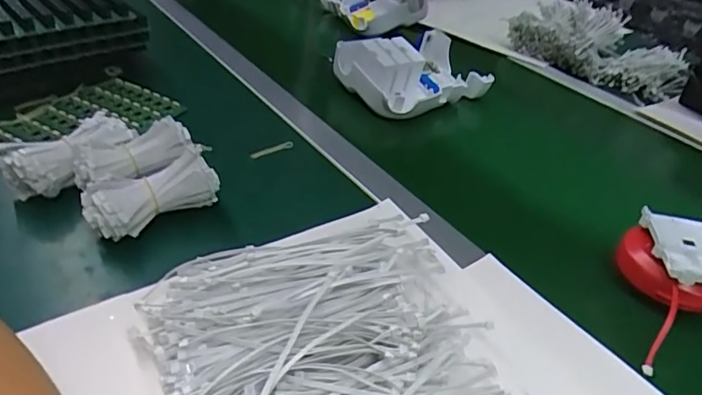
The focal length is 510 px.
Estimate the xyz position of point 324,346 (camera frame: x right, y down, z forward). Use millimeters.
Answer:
(-17, 96, 328)

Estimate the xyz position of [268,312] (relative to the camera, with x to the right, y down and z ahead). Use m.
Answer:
(-0.056, 0.078, 0.346)

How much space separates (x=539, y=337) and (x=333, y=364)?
162 mm

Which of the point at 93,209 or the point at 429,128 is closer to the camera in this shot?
the point at 93,209

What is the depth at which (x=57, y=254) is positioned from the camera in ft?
1.366

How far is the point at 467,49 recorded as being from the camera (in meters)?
0.781

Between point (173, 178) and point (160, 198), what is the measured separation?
22 millimetres

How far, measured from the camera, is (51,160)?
451 mm

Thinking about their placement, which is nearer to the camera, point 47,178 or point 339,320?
point 339,320

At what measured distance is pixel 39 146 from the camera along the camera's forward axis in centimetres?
46.0

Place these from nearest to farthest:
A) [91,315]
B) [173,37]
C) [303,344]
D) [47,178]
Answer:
[303,344], [91,315], [47,178], [173,37]

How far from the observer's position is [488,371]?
35.7 centimetres

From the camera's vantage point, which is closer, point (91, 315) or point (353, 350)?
point (353, 350)

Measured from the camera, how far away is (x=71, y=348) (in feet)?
1.228

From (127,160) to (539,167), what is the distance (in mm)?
888

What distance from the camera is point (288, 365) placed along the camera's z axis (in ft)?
1.027

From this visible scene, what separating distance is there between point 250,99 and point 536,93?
1.784 feet

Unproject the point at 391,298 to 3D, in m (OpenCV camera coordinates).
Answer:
(0.029, 0.073, 0.365)

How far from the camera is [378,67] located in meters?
0.631

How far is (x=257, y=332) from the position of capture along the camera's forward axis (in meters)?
0.334

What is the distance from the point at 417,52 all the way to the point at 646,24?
5.203ft

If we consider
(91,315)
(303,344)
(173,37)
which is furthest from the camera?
(173,37)

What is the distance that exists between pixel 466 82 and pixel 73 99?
483 mm
